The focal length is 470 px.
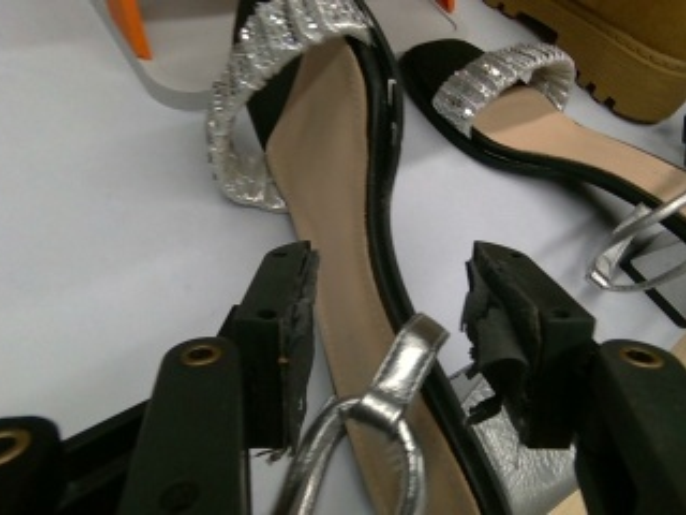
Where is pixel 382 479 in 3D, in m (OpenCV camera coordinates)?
(0.013, 0.073, 0.152)

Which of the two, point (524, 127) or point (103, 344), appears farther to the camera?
point (524, 127)

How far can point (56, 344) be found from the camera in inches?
6.70

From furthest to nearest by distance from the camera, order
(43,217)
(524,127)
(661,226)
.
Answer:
(524,127), (661,226), (43,217)

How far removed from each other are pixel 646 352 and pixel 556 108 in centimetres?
29.0

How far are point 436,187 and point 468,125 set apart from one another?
0.04 metres

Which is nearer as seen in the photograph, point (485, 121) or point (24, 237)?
point (24, 237)

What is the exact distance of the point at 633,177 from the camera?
25.2cm

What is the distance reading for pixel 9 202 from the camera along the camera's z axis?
19.5 cm

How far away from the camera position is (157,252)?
7.87 inches

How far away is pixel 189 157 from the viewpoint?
232 mm

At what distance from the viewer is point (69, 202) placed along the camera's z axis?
0.663 feet

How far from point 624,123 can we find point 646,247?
151 millimetres

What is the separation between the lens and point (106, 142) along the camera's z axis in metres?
0.22

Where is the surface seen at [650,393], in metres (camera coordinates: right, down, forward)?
(0.041, 0.018, 0.060)

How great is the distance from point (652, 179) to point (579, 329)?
230mm

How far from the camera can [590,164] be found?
10.37 inches
